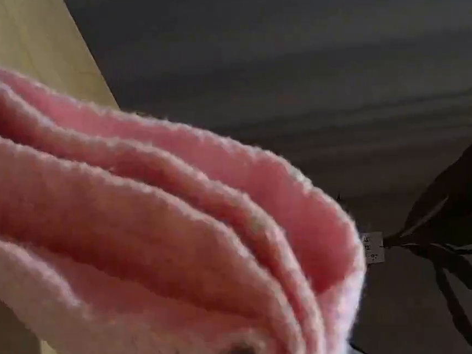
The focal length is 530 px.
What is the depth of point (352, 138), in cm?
133.3
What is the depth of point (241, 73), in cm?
110.9
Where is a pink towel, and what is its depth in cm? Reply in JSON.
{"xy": [155, 247], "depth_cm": 12.1}
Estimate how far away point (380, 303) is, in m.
1.277
